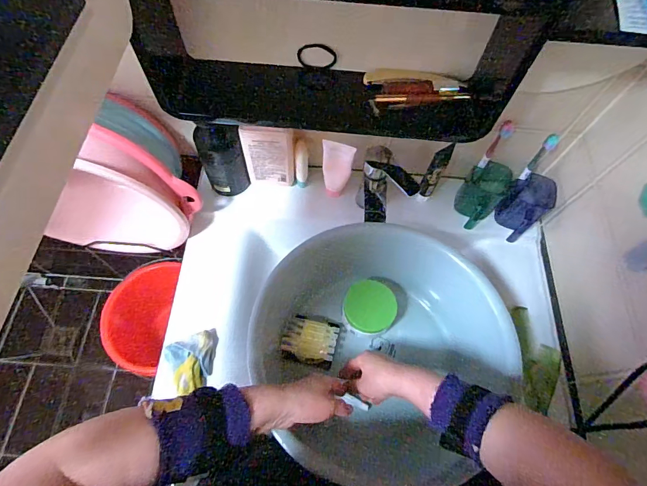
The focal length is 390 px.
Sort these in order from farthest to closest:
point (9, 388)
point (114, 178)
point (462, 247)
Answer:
point (9, 388) → point (462, 247) → point (114, 178)

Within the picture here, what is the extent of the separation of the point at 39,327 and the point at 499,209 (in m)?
1.913

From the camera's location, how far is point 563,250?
2.346ft

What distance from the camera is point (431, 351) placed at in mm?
687

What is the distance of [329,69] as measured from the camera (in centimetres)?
57.3

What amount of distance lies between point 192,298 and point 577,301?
0.693 m

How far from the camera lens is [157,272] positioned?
1343 mm

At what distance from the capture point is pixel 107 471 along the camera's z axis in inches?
13.07

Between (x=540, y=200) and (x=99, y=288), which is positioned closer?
(x=540, y=200)

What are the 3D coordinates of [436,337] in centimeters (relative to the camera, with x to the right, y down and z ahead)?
(20.5, 17.1, 69.7)

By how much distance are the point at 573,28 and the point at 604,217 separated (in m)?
0.351

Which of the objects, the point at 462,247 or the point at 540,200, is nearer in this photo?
the point at 540,200

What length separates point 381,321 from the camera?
2.178 feet

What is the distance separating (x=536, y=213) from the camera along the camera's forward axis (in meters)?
0.750

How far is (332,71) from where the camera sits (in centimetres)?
57.2

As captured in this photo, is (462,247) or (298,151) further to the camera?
(462,247)

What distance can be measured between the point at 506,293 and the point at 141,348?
1.150 metres

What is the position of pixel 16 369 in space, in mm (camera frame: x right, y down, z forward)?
(-1195, 493, 1501)

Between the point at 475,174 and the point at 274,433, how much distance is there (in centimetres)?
58.6

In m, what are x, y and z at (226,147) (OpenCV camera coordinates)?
(-0.179, -0.175, 0.708)

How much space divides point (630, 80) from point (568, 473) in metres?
0.566

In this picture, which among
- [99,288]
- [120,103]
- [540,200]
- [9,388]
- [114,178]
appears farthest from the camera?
[99,288]

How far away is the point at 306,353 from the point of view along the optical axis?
2.181 ft
